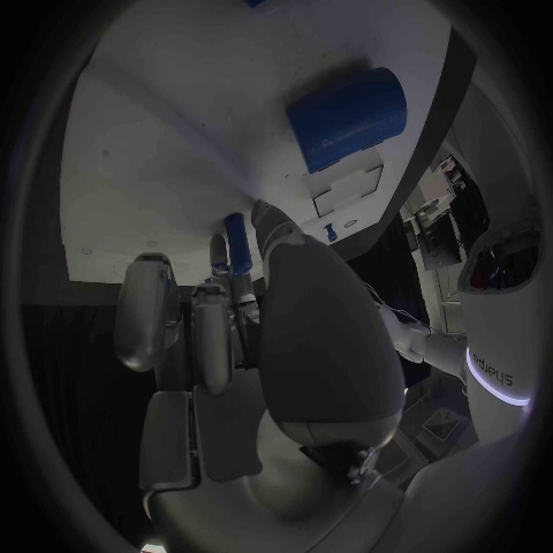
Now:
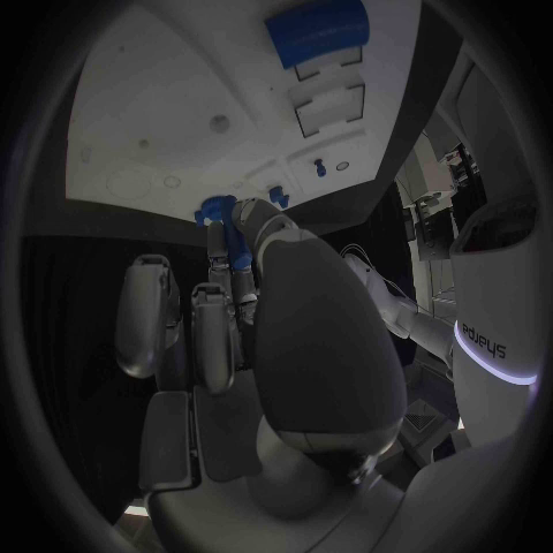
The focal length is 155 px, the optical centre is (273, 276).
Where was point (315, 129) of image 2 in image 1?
[329, 209]
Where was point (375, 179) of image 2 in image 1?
[379, 221]
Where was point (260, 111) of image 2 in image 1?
[274, 197]
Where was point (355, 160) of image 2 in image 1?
[363, 215]
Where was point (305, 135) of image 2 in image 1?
[320, 215]
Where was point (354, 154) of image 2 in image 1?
[361, 211]
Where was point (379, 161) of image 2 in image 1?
[385, 208]
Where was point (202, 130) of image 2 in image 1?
[214, 227]
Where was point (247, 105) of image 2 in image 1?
[260, 195]
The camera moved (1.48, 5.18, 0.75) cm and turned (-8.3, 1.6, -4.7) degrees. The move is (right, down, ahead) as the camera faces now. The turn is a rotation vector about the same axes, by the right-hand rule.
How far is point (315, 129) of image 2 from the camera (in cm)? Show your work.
Same point in image 1: (329, 209)
Lens distortion: too large to triangulate
Estimated depth ≈ 13.0 cm
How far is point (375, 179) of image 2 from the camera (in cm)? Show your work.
Same point in image 1: (379, 221)
Lens distortion: too large to triangulate
Estimated depth ≈ 28.4 cm
